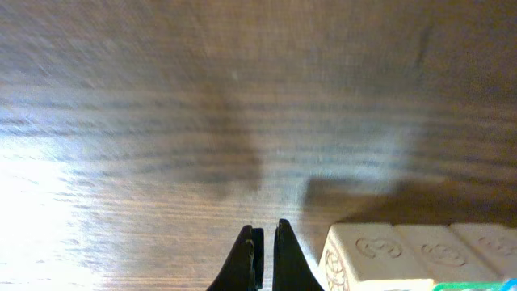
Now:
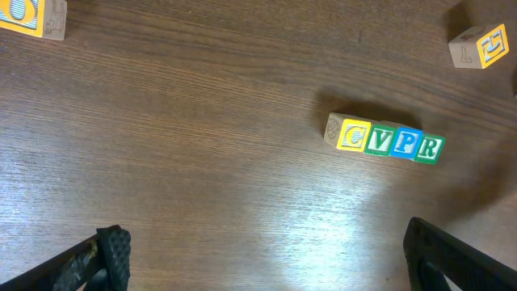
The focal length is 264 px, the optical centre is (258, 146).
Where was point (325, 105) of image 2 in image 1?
[326, 211]
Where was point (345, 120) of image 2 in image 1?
[371, 282]
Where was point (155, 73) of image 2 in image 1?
out of view
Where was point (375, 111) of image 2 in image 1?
[447, 207]
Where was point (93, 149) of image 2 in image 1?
out of view
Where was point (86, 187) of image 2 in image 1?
out of view
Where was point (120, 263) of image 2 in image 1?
on the gripper
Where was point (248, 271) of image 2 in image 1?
out of view
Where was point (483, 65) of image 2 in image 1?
out of view
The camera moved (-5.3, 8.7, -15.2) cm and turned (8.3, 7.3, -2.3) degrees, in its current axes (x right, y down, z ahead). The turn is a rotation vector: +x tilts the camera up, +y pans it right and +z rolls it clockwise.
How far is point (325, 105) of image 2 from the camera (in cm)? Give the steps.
In image 1: (326, 211)
Lens distortion: small
Corrected for the turn = (326, 211) rotated by (-8.3, -7.3, 2.3) degrees = (290, 253)
Shift in y = 253 - 105 = 148 px
Pixels from centre = 253 - 146 = 107 px
Depth = (focal length × move down - pixels from centre × move ahead) / shift = (264 × 8.7 - 107 × (-15.2)) / 148 = (2296.8 - (-1626.4)) / 148 = 3923.2 / 148 = 26.5 cm
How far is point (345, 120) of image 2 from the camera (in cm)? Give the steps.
In image 1: (371, 282)
Lens distortion: small
Corrected for the turn = (371, 282) rotated by (-8.3, -7.3, 2.3) degrees = (335, 331)
Shift in y = 331 - 120 = 211 px
Pixels from centre = 331 - 146 = 185 px
Depth = (focal length × move down - pixels from centre × move ahead) / shift = (264 × 8.7 - 185 × (-15.2)) / 211 = (2296.8 - (-2812)) / 211 = 5108.8 / 211 = 24.2 cm
